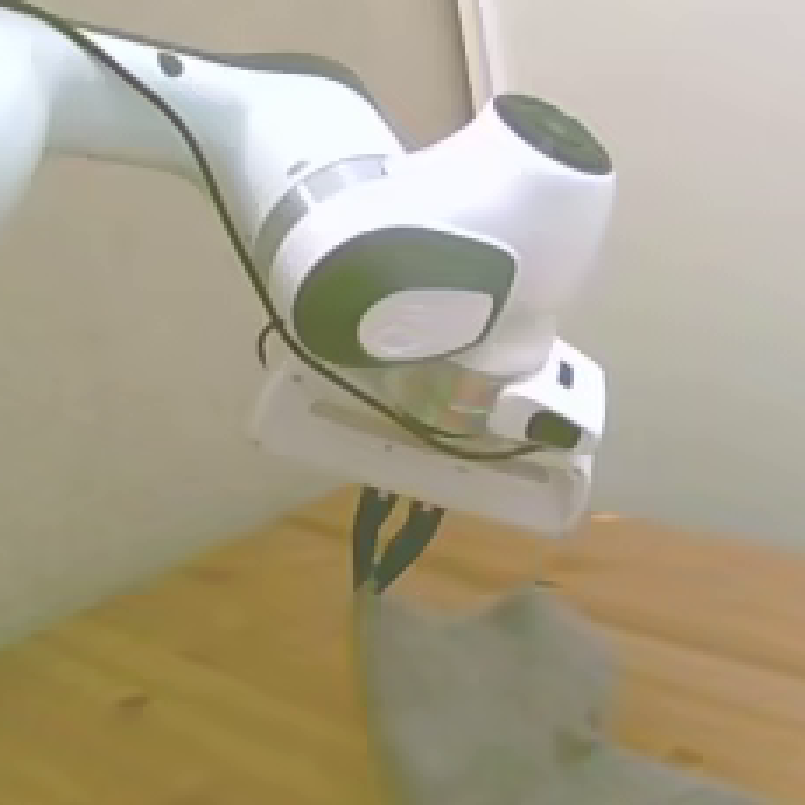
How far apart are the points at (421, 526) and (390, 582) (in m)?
0.054
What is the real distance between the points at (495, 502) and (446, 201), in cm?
23.2
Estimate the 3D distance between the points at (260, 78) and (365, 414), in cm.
20.2
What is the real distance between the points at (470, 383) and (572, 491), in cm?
11.0
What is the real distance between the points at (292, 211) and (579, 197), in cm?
13.8
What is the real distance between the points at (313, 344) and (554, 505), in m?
0.219
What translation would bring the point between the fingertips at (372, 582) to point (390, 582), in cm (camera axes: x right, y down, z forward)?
1.3, -0.3, -1.6
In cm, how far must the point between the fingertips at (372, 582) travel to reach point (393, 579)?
2.5
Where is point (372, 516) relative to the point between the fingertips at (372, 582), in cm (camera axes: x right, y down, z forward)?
0.8, -4.9, -4.7
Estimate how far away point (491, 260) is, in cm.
66.0
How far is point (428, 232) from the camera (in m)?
0.639
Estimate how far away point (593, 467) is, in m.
0.786
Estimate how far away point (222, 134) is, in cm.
68.2
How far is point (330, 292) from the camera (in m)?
0.626
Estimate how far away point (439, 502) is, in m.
0.822
